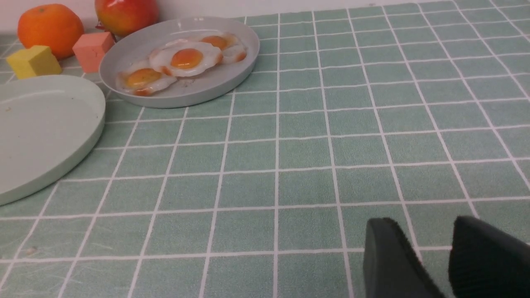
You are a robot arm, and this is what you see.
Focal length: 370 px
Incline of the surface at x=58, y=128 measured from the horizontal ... 3°
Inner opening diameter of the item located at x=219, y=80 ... 17.5 cm
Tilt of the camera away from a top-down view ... 48°
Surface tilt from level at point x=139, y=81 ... 7°
